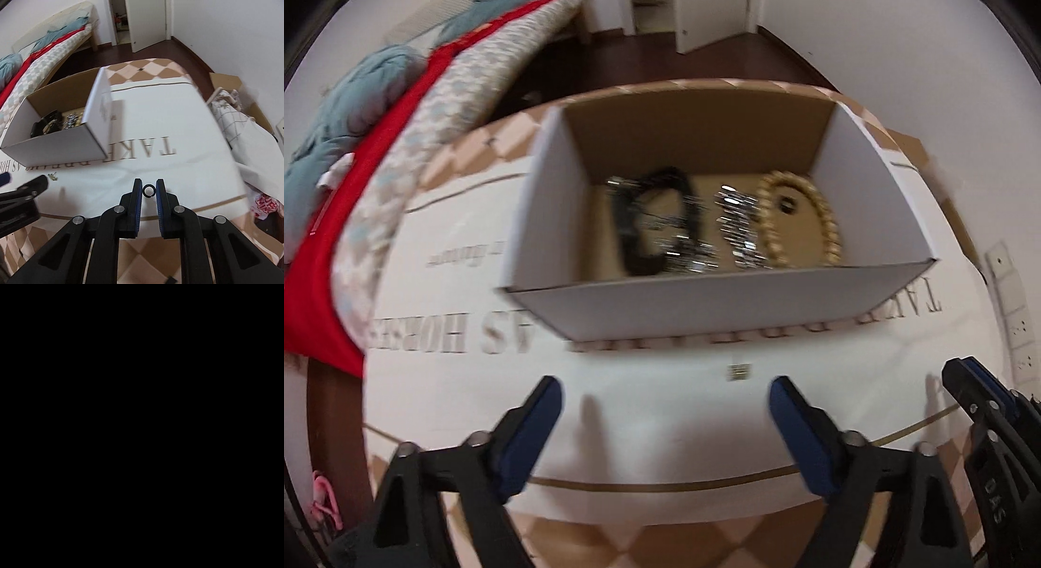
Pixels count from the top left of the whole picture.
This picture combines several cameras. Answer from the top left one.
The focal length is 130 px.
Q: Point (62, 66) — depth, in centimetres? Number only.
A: 158.5
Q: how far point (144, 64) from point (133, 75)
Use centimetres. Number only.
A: 6.5
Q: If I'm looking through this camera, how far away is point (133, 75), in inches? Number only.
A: 10.9
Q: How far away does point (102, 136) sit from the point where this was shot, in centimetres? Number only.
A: 15.6
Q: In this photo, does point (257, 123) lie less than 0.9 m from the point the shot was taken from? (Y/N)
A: Y
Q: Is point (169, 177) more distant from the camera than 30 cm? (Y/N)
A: N
